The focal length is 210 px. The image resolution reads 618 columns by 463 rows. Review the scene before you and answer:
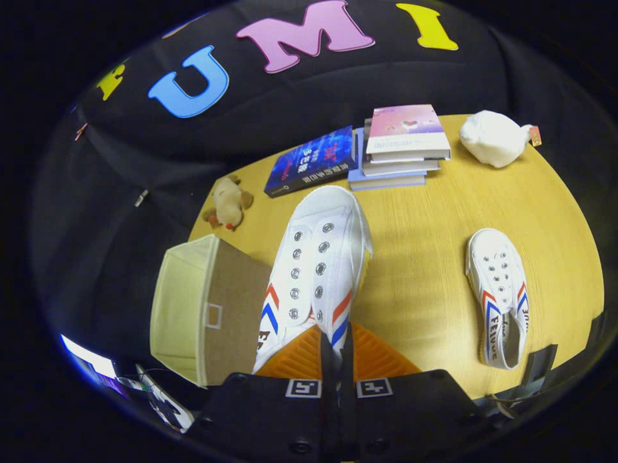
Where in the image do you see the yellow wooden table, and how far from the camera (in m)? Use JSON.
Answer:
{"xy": [423, 282], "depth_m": 0.285}

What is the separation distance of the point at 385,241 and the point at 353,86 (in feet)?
1.969

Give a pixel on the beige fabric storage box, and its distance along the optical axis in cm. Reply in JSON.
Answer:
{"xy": [204, 308], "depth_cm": 25.6}

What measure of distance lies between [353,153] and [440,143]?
20.0 centimetres

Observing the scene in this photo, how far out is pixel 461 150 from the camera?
0.393 meters

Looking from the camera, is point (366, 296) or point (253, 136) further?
point (253, 136)

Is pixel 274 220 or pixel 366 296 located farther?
pixel 274 220

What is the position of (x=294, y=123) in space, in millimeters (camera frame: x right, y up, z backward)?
(-68, 460, -689)

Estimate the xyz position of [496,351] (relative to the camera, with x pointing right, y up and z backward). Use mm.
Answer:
(210, -161, -130)

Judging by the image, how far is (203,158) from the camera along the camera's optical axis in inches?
33.97

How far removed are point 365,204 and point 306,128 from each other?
487mm

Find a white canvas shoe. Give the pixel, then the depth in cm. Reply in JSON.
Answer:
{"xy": [318, 263], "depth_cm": 14.4}

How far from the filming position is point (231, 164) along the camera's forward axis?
915mm

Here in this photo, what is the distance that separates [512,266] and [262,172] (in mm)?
774

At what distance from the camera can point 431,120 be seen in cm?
35.6

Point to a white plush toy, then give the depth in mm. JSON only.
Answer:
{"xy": [493, 137], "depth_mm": 251}

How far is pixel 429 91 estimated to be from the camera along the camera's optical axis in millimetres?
488

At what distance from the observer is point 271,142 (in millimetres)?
778

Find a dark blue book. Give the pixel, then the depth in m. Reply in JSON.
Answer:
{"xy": [311, 161], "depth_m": 0.514}

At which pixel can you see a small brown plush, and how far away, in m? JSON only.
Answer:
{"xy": [228, 202], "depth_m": 0.614}

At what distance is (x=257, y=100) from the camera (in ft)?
1.963

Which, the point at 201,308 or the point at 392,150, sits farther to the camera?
the point at 392,150

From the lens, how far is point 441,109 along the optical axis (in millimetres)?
543
